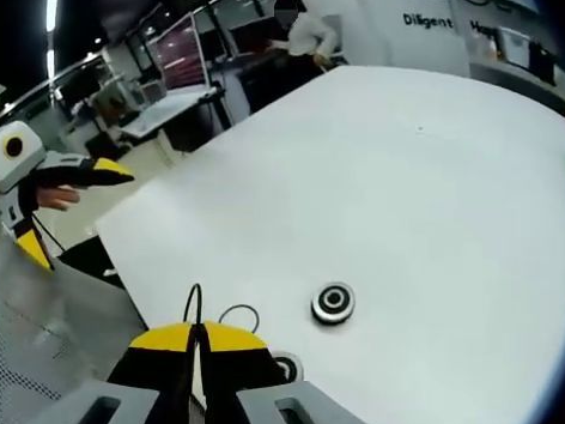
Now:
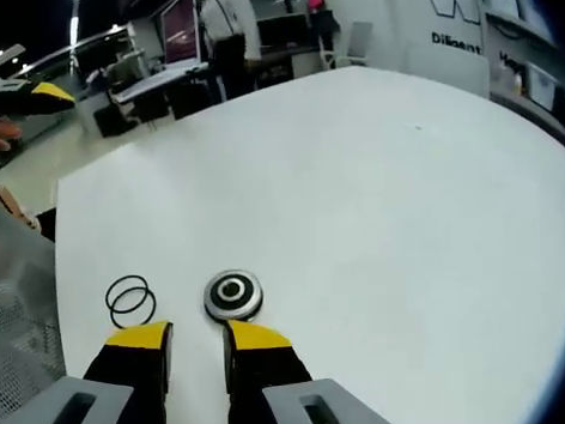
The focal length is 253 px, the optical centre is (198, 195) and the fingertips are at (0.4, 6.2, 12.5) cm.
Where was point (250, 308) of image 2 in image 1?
[347, 313]
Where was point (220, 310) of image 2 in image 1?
[327, 315]
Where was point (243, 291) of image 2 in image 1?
[343, 300]
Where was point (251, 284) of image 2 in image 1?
[348, 294]
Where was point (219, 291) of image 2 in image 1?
[325, 300]
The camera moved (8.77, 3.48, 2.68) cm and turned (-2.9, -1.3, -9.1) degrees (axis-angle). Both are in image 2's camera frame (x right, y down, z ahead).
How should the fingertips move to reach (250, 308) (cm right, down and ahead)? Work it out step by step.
Match in image 1: (347, 313)
Lens distortion: too large to triangulate
Estimated depth ≈ 15.4 cm
Right of the camera ≈ 3.5 cm
Down from the camera ≈ 7.6 cm
Offset = (right, down, depth) − fingertips = (3.5, 7.6, 15.4) − (0.4, 6.2, 12.5) = (3.1, 1.4, 2.9) cm
Would closing now pinch that exact spot? no
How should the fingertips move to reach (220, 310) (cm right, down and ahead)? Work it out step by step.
Match in image 1: (327, 315)
Lens distortion: too large to triangulate
Estimated depth ≈ 15.8 cm
Right of the camera ≈ 1.5 cm
Down from the camera ≈ 7.8 cm
Offset = (right, down, depth) − fingertips = (1.5, 7.8, 15.8) − (0.4, 6.2, 12.5) = (1.1, 1.6, 3.3) cm
Would closing now pinch that exact spot? no
